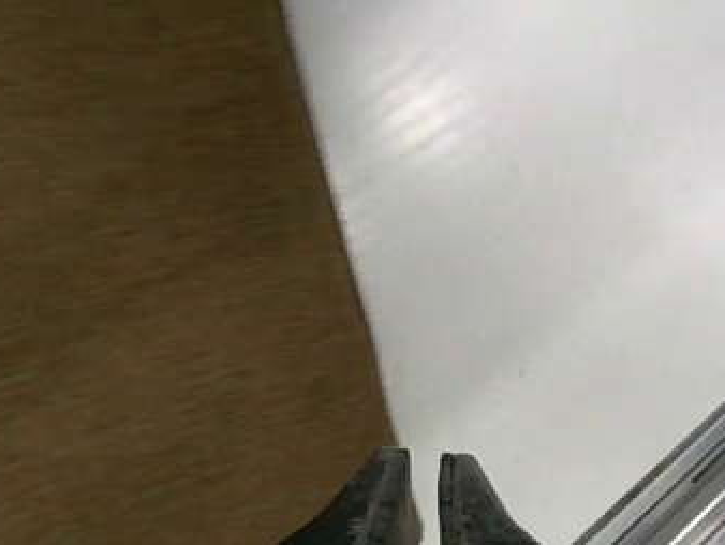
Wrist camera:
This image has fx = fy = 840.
I want to know how far the bare table located at (623, 234) is from the point at (457, 138). Report lengths in mm. Answer: 74 millimeters.
For this photo, is the bare table located at (623, 234) or the point at (247, 95) closer to the camera? Answer: The point at (247, 95).
Which lies at a shorter distance from the camera: the point at (354, 485) or the point at (522, 428)? Answer: The point at (354, 485).
Quick one: depth of the point at (226, 280) in mm? Answer: 222 millimeters.
Report the depth value at the point at (457, 138). Report lengths in mm. Answer: 249 millimeters.
How far into the scene is the point at (91, 16), counting from the camera in mm? Answer: 198 millimeters.
Give the depth of the point at (423, 307) relative to the camera. Report lengths in mm. Answer: 256 millimeters.
